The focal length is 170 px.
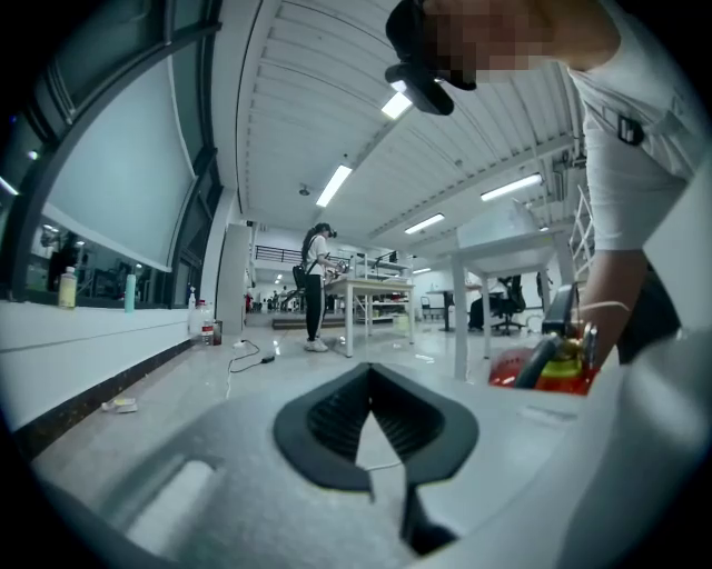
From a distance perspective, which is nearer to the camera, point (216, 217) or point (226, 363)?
point (226, 363)

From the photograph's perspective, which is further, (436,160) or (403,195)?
(403,195)

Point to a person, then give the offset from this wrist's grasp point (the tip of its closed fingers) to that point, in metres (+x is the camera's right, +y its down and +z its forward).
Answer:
(316, 286), offset (-0.495, -0.007, 1.626)

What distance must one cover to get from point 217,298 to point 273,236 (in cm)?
331.2

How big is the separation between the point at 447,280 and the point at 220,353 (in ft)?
15.990

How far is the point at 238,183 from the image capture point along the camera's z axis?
229.5cm

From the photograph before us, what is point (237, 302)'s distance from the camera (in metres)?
2.159

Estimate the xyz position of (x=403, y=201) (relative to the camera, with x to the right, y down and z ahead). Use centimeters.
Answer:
(87.5, -172.9, 335.7)

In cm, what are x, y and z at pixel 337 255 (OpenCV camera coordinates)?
(-81.7, -88.2, 542.6)

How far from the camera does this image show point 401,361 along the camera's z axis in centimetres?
130.2

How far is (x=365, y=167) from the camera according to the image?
92.37 inches

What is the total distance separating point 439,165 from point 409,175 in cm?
54.0

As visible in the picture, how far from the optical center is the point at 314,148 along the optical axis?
79.65 inches

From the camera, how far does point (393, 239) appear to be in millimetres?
4733

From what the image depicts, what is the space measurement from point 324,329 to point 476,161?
13.230 ft

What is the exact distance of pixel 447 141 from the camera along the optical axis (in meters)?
1.833

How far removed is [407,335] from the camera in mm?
2500
